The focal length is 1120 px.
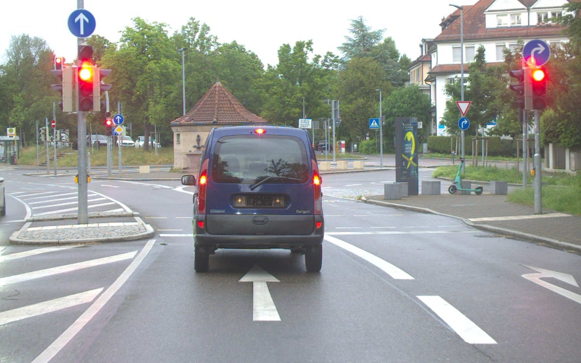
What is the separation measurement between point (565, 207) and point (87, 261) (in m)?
13.5

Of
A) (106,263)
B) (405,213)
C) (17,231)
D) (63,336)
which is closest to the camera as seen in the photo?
(63,336)

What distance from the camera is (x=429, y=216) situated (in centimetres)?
2555

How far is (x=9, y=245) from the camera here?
62.3 ft

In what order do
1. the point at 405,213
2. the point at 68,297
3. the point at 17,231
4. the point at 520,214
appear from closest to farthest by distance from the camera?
1. the point at 68,297
2. the point at 17,231
3. the point at 520,214
4. the point at 405,213

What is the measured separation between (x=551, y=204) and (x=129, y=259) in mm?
13671

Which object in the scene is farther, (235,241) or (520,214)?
(520,214)

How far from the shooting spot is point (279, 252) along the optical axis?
44.1ft

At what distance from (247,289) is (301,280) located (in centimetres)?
77

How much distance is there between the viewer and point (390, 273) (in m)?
14.1

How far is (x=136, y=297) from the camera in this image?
11794mm

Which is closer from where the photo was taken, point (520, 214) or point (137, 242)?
point (137, 242)

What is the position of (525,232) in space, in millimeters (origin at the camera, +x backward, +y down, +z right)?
(-19810, 897, 4160)

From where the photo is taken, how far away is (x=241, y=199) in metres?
13.2

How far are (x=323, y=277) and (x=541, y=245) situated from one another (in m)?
5.66

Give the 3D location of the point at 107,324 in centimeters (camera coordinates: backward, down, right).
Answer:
(-984, 125, -161)

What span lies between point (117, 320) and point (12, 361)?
73.4 inches

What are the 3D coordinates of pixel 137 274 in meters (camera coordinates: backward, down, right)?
(-13.93, 1.16, -1.91)

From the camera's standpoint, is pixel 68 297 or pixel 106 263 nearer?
pixel 68 297

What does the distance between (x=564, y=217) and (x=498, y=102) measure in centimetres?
3440

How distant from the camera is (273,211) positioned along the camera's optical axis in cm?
1338

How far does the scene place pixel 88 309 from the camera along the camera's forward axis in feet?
35.2

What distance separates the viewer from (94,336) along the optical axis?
925 cm
